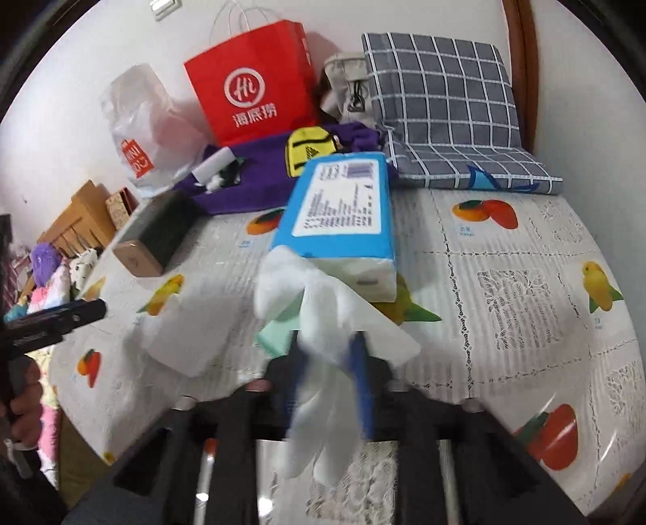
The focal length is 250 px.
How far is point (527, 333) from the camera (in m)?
0.144
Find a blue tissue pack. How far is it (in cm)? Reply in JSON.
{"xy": [337, 217], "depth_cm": 18.1}
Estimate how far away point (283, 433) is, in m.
0.065
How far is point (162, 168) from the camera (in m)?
0.424
